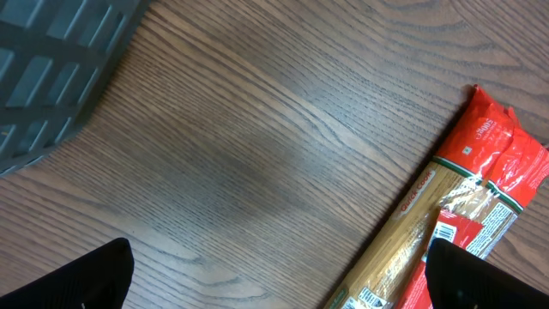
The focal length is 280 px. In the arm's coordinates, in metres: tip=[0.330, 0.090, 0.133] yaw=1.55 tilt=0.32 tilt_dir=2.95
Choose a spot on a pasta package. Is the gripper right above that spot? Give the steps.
Pasta package: at (485, 172)
Going straight down, the gripper lands at: (265, 172)
Error right in the picture ≈ 0.165 m
Error up in the picture ≈ 0.007 m
Picture right, in the arm's axes = (cos(yaw), sin(yaw)) = (cos(1.55), sin(1.55)) = (0.021, 1.000)
Picture up, in the arm's axes = (-sin(yaw), cos(yaw)) = (-1.000, 0.021)
Move = error right × picture right + error up × picture up = 0.165 × (0.021, 1.000) + 0.007 × (-1.000, 0.021) = (-0.004, 0.165) m
Target = tip + move = (0.330, 0.090) + (-0.004, 0.165) = (0.326, 0.255) m
Length of the move = √((-0.004)² + 0.165²) = 0.165 m
Lined up (within 0.02 m)? 0.165 ≥ 0.02, so no
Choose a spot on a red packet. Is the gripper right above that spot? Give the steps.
Red packet: at (456, 228)
Going straight down, the gripper lands at: (265, 172)
Error right in the picture ≈ 0.142 m
Error up in the picture ≈ -0.034 m
Picture right, in the arm's axes = (cos(yaw), sin(yaw)) = (cos(1.55), sin(1.55)) = (0.021, 1.000)
Picture up, in the arm's axes = (-sin(yaw), cos(yaw)) = (-1.000, 0.021)
Move = error right × picture right + error up × picture up = 0.142 × (0.021, 1.000) + (-0.034) × (-1.000, 0.021) = (0.037, 0.141) m
Target = tip + move = (0.330, 0.090) + (0.037, 0.141) = (0.367, 0.231) m
Length of the move = √(0.037² + 0.141²) = 0.146 m
Lined up (within 0.02 m)? 0.146 ≥ 0.02, so no
